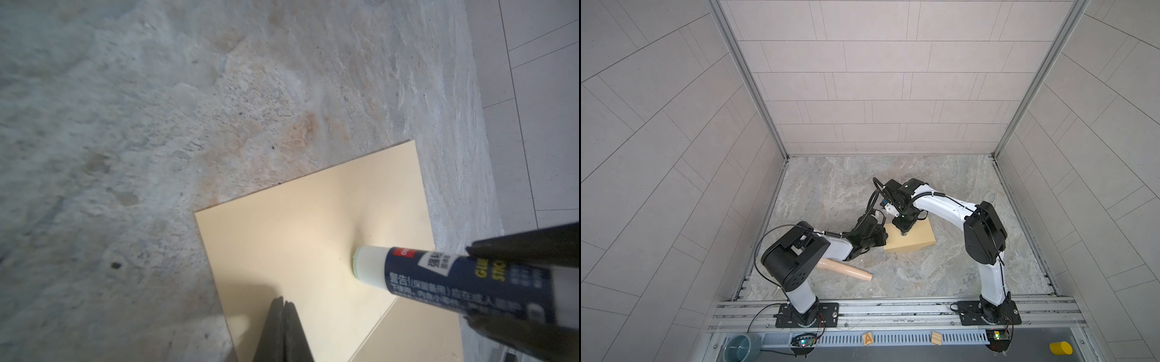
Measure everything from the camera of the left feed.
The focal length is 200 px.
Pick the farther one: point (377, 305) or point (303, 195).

point (377, 305)

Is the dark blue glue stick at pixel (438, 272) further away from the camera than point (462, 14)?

no

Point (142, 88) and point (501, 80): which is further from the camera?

point (501, 80)

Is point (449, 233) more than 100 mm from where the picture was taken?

yes

